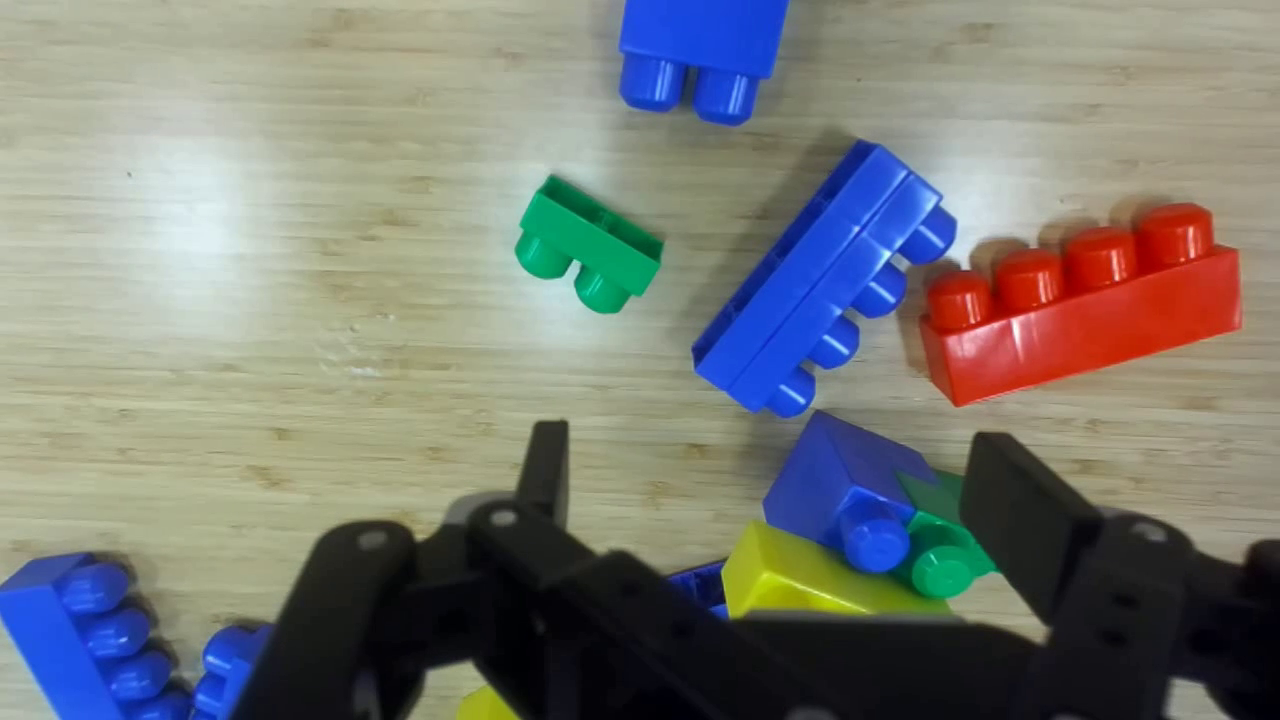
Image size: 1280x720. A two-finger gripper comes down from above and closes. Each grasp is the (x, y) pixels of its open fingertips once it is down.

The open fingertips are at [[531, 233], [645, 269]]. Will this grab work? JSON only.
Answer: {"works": false, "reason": "too_narrow"}

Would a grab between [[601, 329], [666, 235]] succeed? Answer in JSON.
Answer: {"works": false, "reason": "blocked"}

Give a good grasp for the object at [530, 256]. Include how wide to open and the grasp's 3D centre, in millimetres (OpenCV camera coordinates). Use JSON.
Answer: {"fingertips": [[553, 299], [617, 195]], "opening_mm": 59, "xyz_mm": [-27, -54, 346]}

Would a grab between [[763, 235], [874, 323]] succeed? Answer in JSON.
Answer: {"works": true}

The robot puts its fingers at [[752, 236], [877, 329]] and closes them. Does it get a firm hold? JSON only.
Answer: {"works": true}

